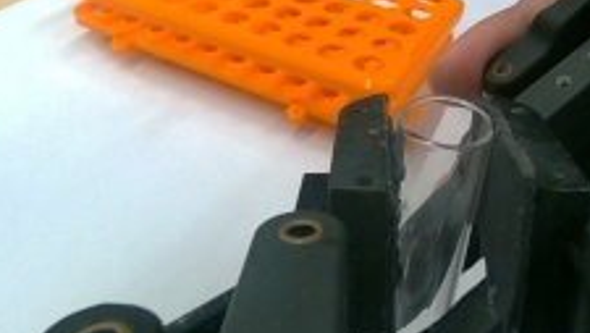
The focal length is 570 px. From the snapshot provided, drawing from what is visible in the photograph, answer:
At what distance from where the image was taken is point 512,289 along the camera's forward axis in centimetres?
8.1

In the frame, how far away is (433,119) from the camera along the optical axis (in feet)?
0.338

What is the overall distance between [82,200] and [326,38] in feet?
0.508

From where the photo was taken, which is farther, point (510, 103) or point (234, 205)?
point (234, 205)

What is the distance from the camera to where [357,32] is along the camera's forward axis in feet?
1.092

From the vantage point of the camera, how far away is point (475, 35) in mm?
140

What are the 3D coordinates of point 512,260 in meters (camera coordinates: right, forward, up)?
(0.032, 0.080, -0.014)

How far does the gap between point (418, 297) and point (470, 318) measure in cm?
1.7

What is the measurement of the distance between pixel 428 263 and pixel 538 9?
0.262 feet

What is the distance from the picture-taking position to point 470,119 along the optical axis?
0.099 m

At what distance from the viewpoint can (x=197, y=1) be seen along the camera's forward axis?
0.357 meters

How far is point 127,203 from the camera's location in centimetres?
30.5

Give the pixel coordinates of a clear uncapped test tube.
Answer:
(447, 137)

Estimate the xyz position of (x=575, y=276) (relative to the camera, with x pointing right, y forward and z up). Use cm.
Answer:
(3.9, 7.5, -1.5)

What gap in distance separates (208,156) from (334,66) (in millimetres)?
87

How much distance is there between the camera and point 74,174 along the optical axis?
0.322m

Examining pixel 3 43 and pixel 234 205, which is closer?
pixel 234 205

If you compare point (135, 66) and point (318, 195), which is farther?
point (135, 66)
